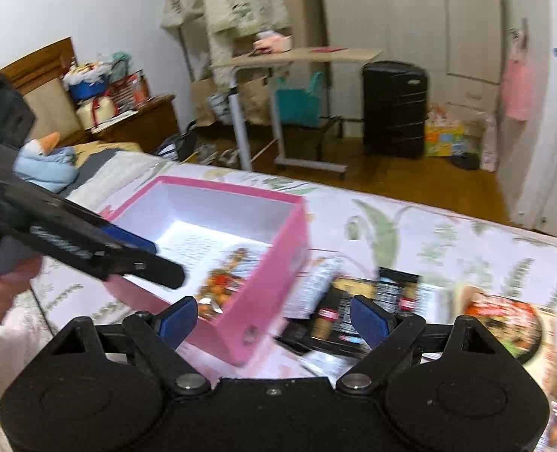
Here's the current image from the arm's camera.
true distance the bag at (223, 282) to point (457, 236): 0.387 m
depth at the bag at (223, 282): 0.370 m
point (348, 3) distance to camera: 1.166 m
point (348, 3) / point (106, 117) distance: 1.416 m
